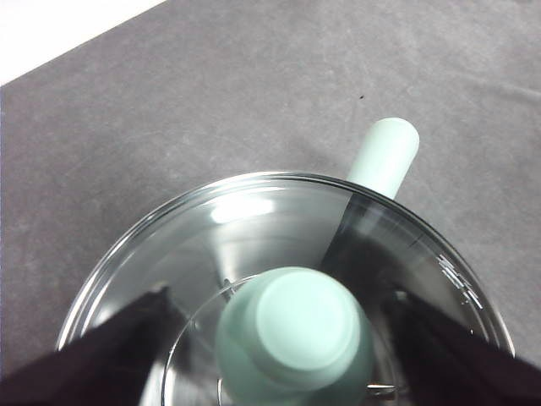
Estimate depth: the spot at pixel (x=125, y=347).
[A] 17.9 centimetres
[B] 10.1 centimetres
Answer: B
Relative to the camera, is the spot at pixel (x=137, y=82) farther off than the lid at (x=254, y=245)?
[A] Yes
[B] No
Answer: A
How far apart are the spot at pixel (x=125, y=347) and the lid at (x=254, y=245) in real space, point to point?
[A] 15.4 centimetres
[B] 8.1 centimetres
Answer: B
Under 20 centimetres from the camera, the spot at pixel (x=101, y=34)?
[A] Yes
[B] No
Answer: B
